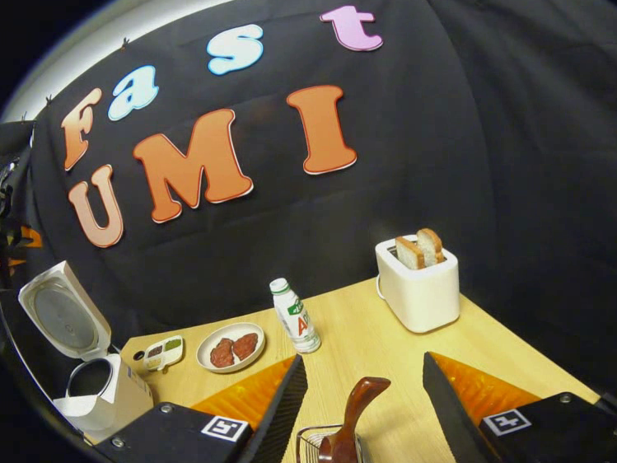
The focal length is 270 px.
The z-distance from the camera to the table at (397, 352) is 45.0 centimeters.
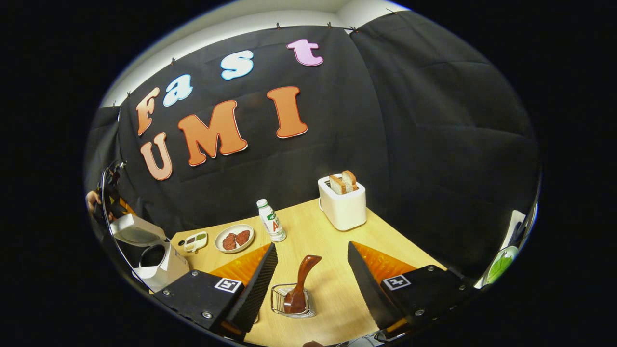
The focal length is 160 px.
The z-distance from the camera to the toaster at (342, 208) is 48.5 centimeters.
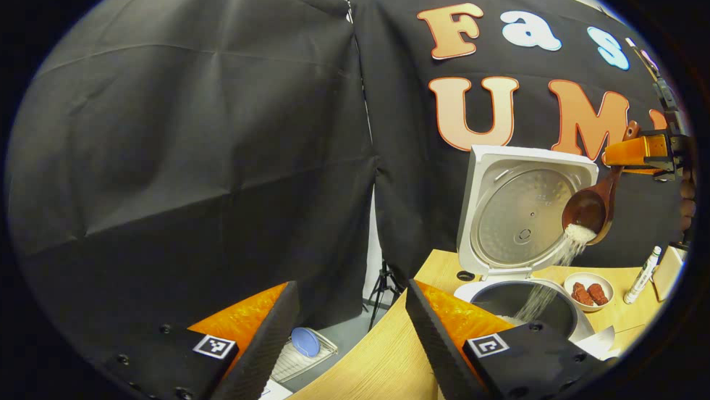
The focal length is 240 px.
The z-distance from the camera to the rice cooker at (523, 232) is 31.8 centimeters.
